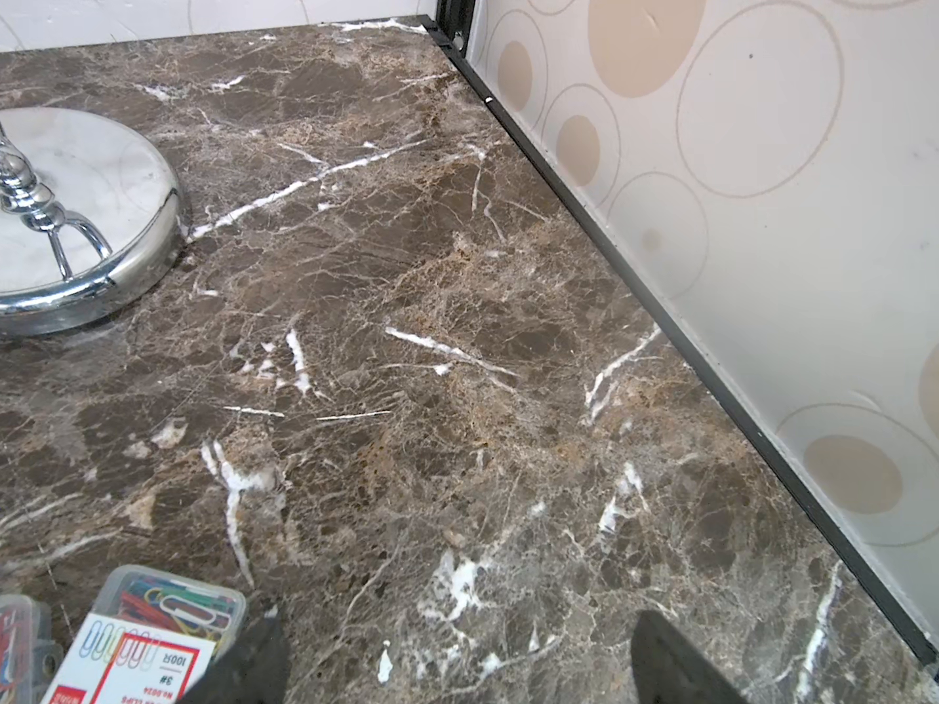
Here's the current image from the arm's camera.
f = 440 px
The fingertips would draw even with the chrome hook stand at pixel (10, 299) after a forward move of 15 cm.
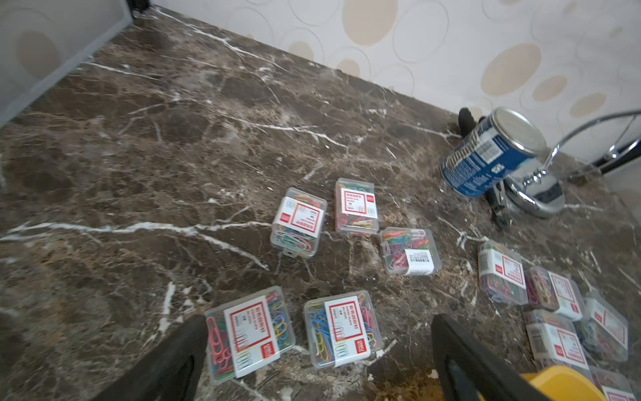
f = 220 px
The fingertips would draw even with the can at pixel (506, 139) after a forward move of 25 cm.
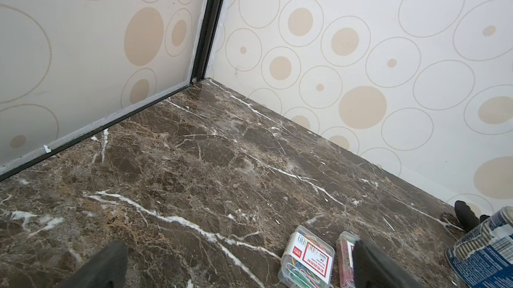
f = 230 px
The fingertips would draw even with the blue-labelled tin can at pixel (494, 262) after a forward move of 14 cm.
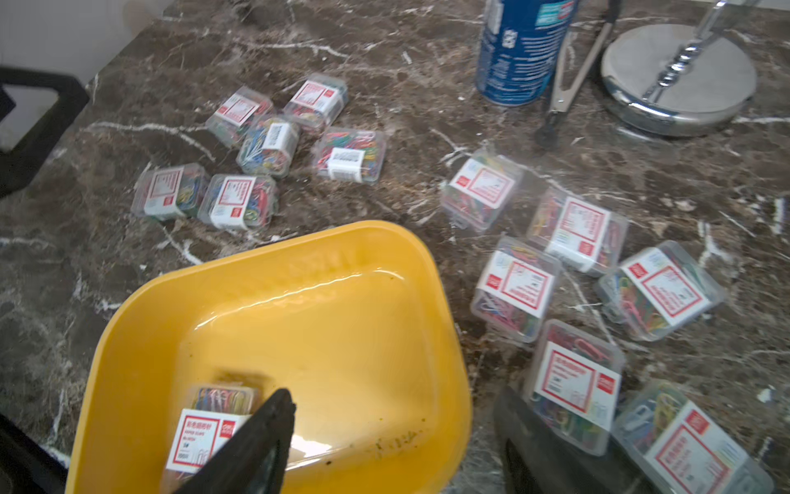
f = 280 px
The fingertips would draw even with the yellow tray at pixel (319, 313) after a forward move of 14 cm.
